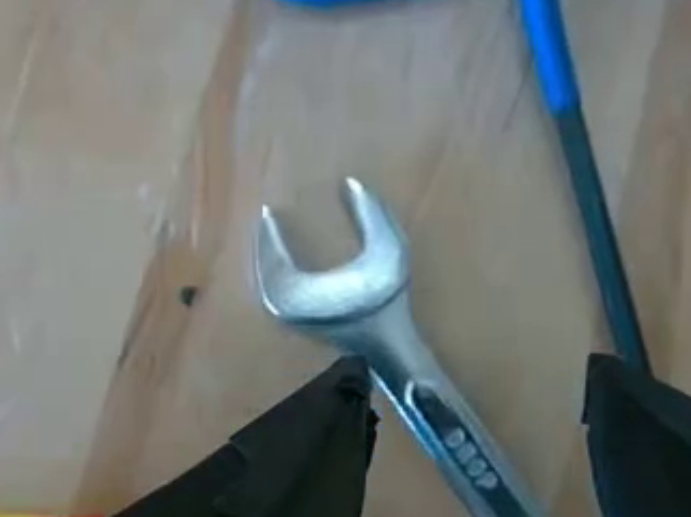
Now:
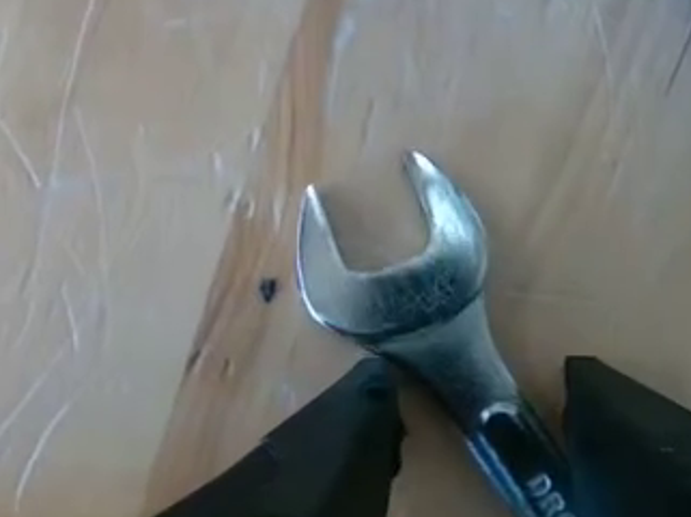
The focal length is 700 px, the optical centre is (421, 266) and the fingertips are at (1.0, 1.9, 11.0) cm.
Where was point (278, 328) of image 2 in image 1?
[198, 327]
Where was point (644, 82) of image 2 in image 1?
[487, 125]
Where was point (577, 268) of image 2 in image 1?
[439, 269]
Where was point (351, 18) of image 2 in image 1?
[253, 75]
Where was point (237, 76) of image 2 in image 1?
[158, 121]
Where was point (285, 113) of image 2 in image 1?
[198, 151]
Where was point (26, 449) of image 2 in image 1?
out of view
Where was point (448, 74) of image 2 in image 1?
[333, 119]
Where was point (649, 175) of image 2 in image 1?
[492, 195]
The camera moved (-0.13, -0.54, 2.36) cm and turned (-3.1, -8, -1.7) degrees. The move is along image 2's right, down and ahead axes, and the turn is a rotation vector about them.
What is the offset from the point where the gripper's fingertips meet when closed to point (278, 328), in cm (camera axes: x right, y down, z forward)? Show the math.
Same point in image 1: (198, 327)
Lens distortion: small
Corrected for the turn = (198, 327) rotated by (3.1, 8, 1.7) degrees = (301, 283)
Disparity in y = 283 - 328 = -45 px
Pixels from centre = 283 - 266 = 17 px
Depth = (focal length * move down - pixels from centre * move ahead) / disparity = (700 * (-0.54) - 17 * 2.36) / (-45) = (-378 - 40.12) / (-45) = -418.12 / (-45) = 9.3 cm
Right of the camera = (x - centre x) * depth / focal length = (278 - 421) * 9.3 / 700 = -1.9 cm
Down from the camera = (y - centre y) * depth / focal length = (328 - 266) * 9.3 / 700 = 0.8 cm
From the fingertips = (right, down, depth) - fingertips = (-1.9, 0.8, 9.3) - (1.0, 1.9, 11.0) = (-2.9, -1.1, -1.7) cm
Between the fingers? maybe
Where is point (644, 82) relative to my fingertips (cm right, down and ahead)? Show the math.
Same point in image 1: (487, 125)
Lens distortion: small
Corrected for the turn = (487, 125) rotated by (3.1, 8, 1.7) degrees = (594, 85)
Disparity in x = 594 - 644 = -50 px
Pixels from centre = 594 - 421 = 173 px
Depth = (focal length * move right - pixels from centre * move ahead) / disparity = (700 * (-0.13) - 173 * 2.36) / (-50) = (-91 - 408.28) / (-50) = -499.28 / (-50) = 10.0 cm
Right of the camera = (x - centre x) * depth / focal length = (644 - 421) * 10.0 / 700 = 3.2 cm
Down from the camera = (y - centre y) * depth / focal length = (82 - 266) * 10.0 / 700 = -2.6 cm
From the fingertips = (right, down, depth) - fingertips = (3.2, -2.6, 10.0) - (1.0, 1.9, 11.0) = (2.2, -4.5, -1.0) cm
Between the fingers? no
